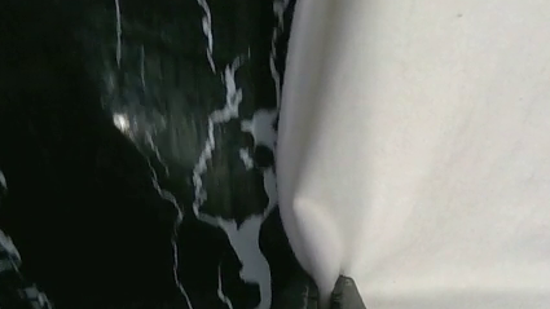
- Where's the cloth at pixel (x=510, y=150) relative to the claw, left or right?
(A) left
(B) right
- (B)
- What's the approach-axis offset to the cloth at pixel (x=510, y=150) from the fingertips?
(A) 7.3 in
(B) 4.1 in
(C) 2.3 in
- (C)
